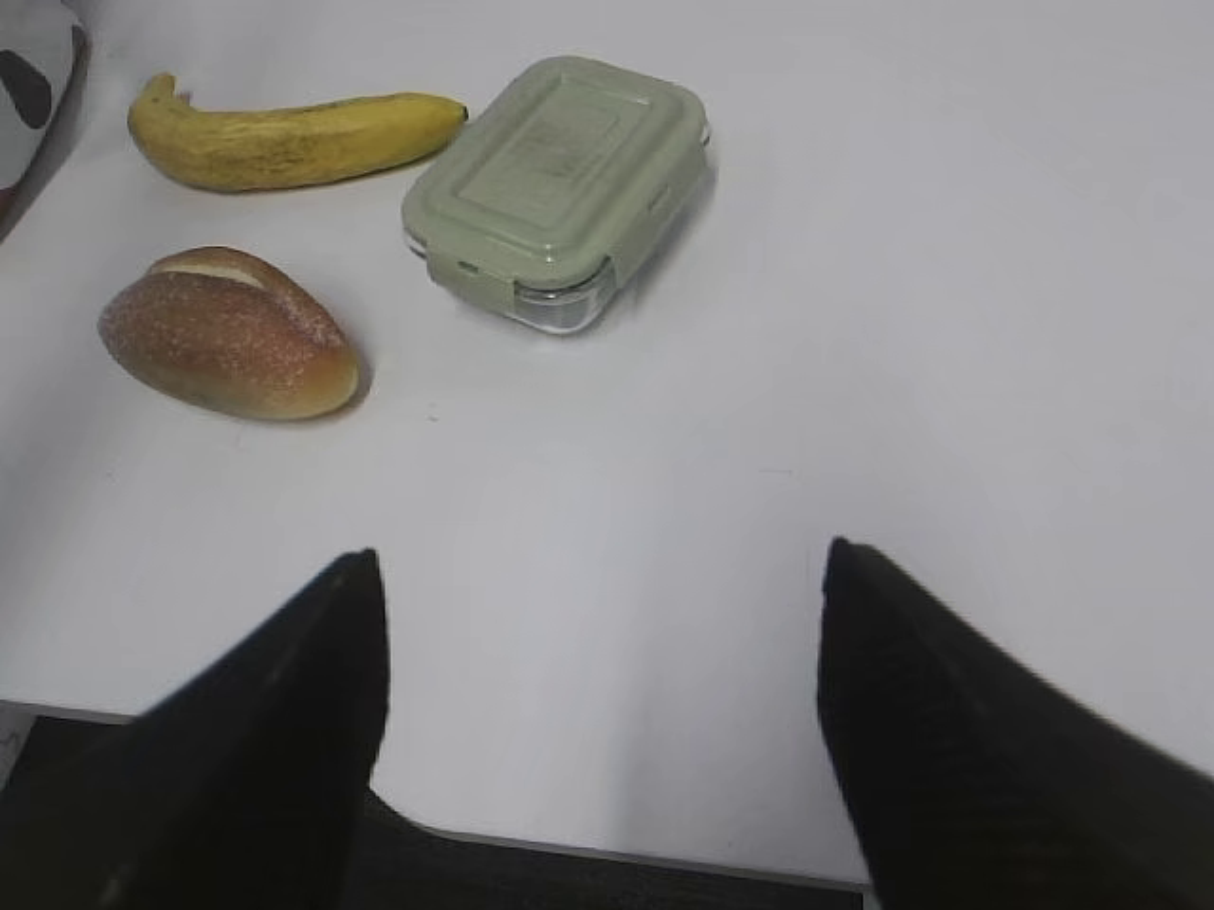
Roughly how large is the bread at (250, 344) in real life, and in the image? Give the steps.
True size ≈ 9.7 cm
Endpoints: (131, 285), (351, 395)
Size in pixels = √((351 - 131)² + (395 - 285)²) = 246 px
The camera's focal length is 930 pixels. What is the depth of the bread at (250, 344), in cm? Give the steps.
Distance = focal length × true size / size in pixels = 930 × 9.7 / 246 = 36.7 cm
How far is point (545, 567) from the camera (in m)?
0.363
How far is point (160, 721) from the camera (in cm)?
8.0
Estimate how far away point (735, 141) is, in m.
0.499
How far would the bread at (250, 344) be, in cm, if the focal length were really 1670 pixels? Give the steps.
Distance = focal length × true size / size in pixels = 1670 × 9.7 / 246 = 65.8 cm
